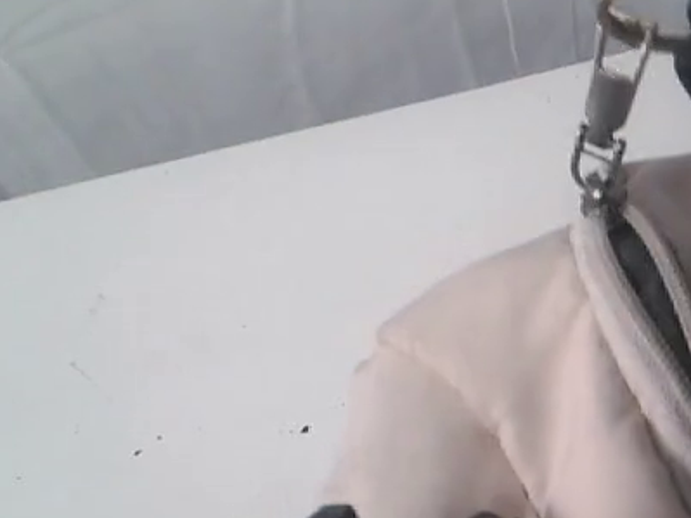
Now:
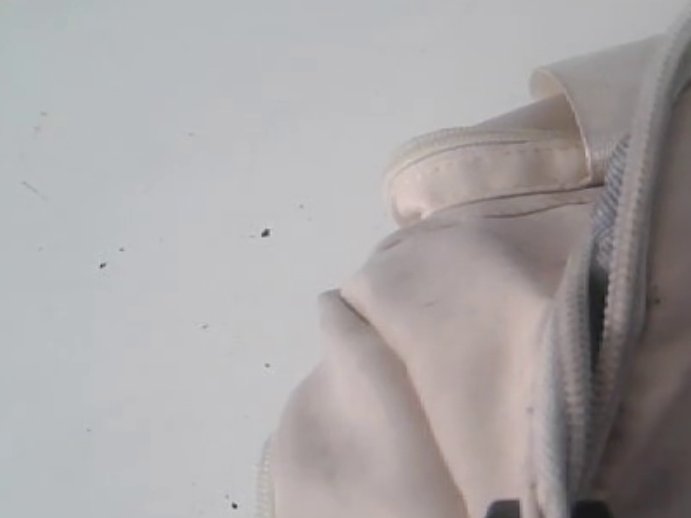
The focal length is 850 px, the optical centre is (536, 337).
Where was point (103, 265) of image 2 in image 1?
[138, 452]
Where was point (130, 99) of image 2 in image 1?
[186, 289]
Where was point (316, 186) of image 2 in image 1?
[357, 384]
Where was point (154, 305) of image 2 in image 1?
[182, 495]
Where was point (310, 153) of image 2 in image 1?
[355, 351]
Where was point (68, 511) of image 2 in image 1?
out of view
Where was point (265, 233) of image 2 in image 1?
[304, 429]
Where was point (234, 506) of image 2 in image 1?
out of view
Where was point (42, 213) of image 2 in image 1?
[83, 394]
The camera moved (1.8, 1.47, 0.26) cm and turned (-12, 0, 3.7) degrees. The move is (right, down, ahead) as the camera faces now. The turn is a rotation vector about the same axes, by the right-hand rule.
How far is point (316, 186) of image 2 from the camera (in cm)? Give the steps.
In image 1: (357, 384)
Lens distortion: small
With the camera's turn undone = (357, 384) rotated by (12, 0, -3.7) degrees = (353, 217)
Parallax in x = 353 - 316 = 37 px
Pixels from centre = 353 - 536 = -183 px
Depth = (focal length * move right - pixels from centre * move ahead) / parallax = (850 * 1.8 - (-183) * 0.26) / 37 = (1530 - (-47.58)) / 37 = 1577.58 / 37 = 42.6 cm
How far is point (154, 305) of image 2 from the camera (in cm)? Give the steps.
In image 1: (182, 495)
Lens distortion: small
With the camera's turn undone = (182, 495) rotated by (12, 0, -3.7) degrees = (194, 337)
Parallax in x = 194 - 154 = 40 px
Pixels from centre = 194 - 536 = -342 px
Depth = (focal length * move right - pixels from centre * move ahead) / parallax = (850 * 1.8 - (-342) * 0.26) / 40 = (1530 - (-88.92)) / 40 = 1618.92 / 40 = 40.5 cm
